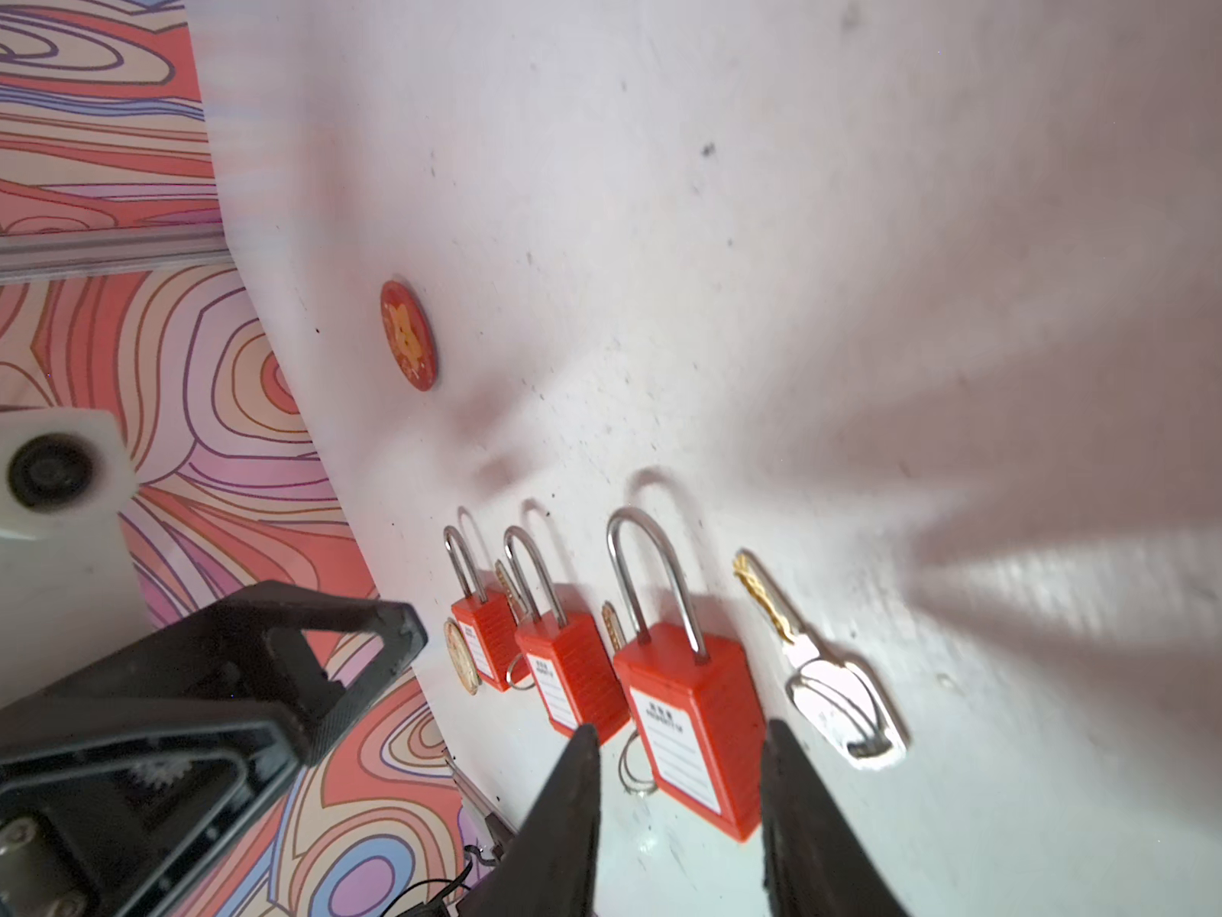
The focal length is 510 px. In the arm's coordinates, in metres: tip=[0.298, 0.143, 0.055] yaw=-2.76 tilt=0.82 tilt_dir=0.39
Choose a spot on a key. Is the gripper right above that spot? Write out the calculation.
Key: at (835, 695)
Going straight down, the gripper lands at: (802, 622)
Gap right in the picture ≈ 0.011 m
Gap up in the picture ≈ -0.014 m
Picture right, in the arm's axes = (cos(yaw), sin(yaw)) = (cos(-2.76), sin(-2.76)) = (-0.928, -0.372)
Picture up, in the arm's axes = (-sin(yaw), cos(yaw)) = (0.372, -0.928)
Move = gap right × picture right + gap up × picture up = 0.011 × (-0.928, -0.372) + (-0.014) × (0.372, -0.928) = (-0.015, 0.009) m
Goal = tip + move = (0.298, 0.143) + (-0.015, 0.009) = (0.283, 0.152) m
Length of the move = √((-0.015)² + 0.009²) = 0.017 m
Lined up (within 0.02 m)? 0.017 < 0.02, so yes
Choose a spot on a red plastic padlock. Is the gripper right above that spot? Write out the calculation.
Red plastic padlock: at (484, 616)
Going straight down, the gripper lands at: (802, 622)
Gap right in the picture ≈ -0.172 m
Gap up in the picture ≈ -0.107 m
Picture right, in the arm's axes = (cos(yaw), sin(yaw)) = (cos(-2.76), sin(-2.76)) = (-0.928, -0.372)
Picture up, in the arm's axes = (-sin(yaw), cos(yaw)) = (0.372, -0.928)
Move = gap right × picture right + gap up × picture up = -0.172 × (-0.928, -0.372) + (-0.107) × (0.372, -0.928) = (0.120, 0.163) m
Goal = tip + move = (0.298, 0.143) + (0.120, 0.163) = (0.418, 0.306) m
Length of the move = √(0.120² + 0.163²) = 0.202 m
Lined up (within 0.02 m)? 0.202 ≥ 0.02, so no
